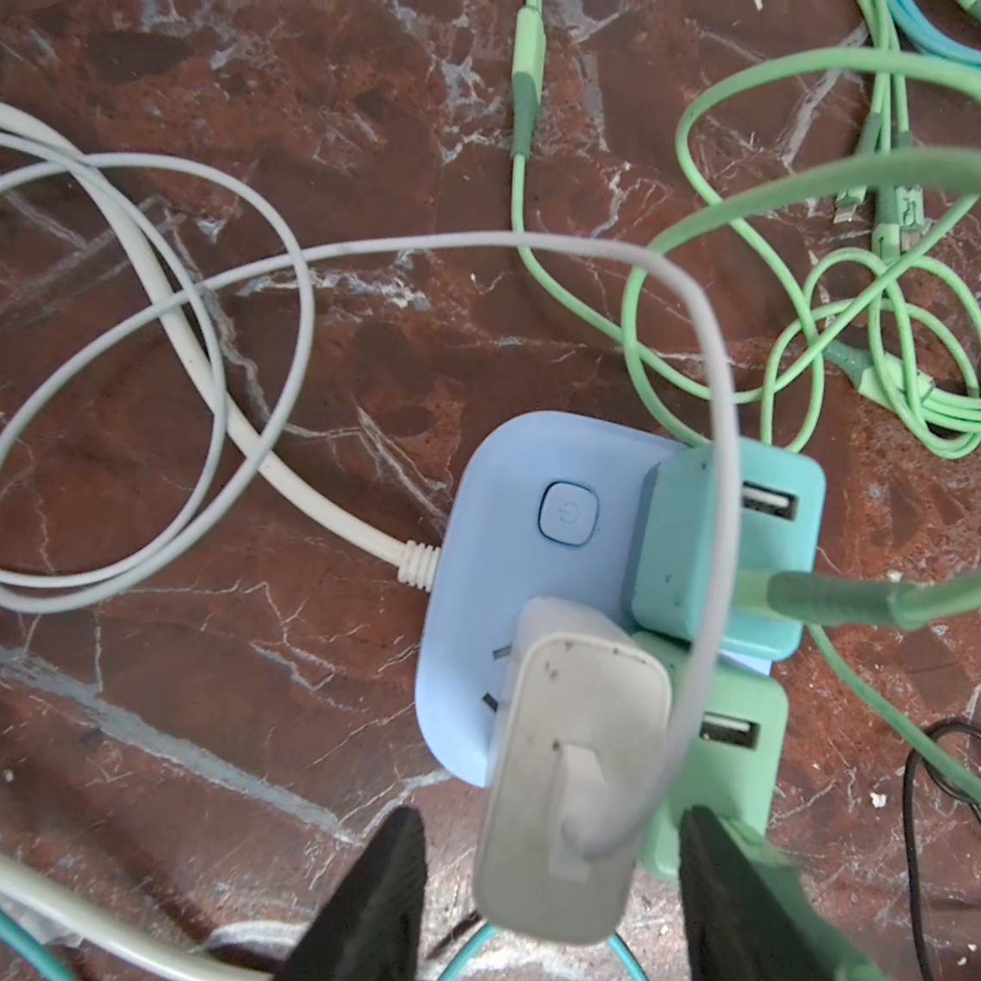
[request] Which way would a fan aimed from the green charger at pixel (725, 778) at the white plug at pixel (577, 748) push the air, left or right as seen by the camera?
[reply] left
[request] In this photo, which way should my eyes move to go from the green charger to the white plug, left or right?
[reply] left
